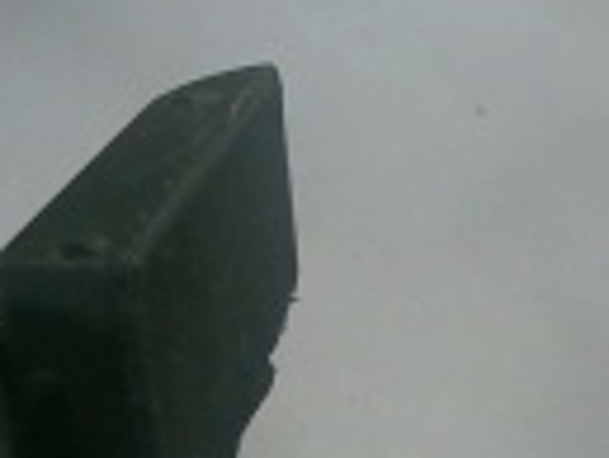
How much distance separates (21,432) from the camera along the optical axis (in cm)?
7.3

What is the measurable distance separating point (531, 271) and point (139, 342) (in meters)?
0.125

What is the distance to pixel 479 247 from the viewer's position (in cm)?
19.4

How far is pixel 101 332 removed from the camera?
0.073 meters

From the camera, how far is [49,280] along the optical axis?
0.240ft

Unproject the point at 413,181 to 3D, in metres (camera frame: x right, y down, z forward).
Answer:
(0.022, -0.009, 0.205)

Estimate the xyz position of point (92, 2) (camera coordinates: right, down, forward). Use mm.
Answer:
(-49, -55, 260)

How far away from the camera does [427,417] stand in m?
0.183

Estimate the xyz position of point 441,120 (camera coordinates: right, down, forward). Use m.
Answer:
(0.028, -0.022, 0.209)

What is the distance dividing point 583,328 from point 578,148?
3.7 cm

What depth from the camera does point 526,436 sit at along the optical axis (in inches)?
6.87

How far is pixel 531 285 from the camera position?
18.6cm

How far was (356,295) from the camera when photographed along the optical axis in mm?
199

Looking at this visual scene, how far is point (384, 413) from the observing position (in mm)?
186

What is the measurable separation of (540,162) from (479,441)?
55 mm
